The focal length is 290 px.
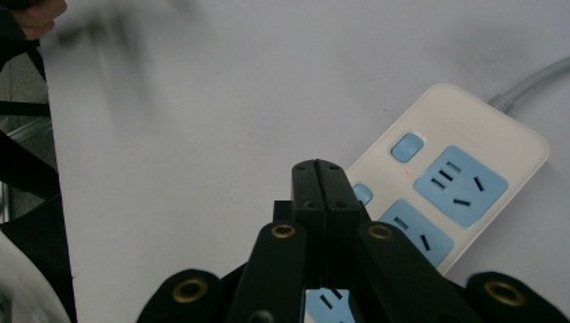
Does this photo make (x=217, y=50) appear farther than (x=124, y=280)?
Yes

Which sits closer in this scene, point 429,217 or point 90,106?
point 429,217

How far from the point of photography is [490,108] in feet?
0.535

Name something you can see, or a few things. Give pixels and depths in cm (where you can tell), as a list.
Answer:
- small blue switch (363,194)
- strip (464,167): 15.4 cm

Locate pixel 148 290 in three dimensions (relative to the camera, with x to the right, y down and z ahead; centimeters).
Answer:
(-9.2, 8.7, 19.7)

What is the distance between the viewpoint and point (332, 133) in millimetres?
210

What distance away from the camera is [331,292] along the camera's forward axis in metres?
0.144

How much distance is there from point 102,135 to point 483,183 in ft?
0.949

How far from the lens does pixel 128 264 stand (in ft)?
0.680

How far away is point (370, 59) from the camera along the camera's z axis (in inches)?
8.91

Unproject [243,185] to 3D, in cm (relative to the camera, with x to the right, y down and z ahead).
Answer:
(-2.9, 1.7, 21.0)

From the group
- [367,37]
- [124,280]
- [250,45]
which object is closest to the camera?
[124,280]

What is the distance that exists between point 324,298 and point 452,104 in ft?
0.424

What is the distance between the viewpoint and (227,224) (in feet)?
0.662

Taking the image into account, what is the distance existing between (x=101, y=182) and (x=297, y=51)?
19.6cm

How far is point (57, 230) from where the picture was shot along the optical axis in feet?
1.190

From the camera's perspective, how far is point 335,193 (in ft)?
0.261

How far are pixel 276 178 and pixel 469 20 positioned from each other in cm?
18.9
